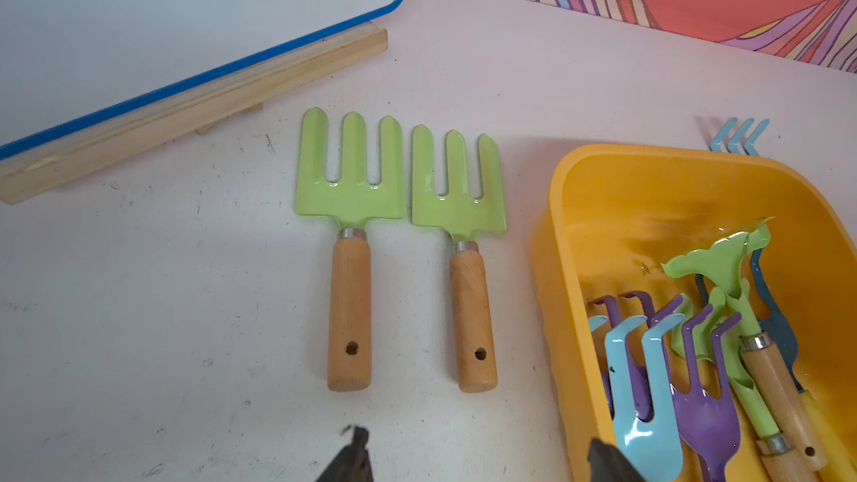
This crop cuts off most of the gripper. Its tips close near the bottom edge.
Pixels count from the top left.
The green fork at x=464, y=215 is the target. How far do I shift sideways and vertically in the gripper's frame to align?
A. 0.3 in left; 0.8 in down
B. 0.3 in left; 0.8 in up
A
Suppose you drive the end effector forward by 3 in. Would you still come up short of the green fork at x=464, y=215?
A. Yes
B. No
A
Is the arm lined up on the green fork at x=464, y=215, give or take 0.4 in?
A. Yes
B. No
B
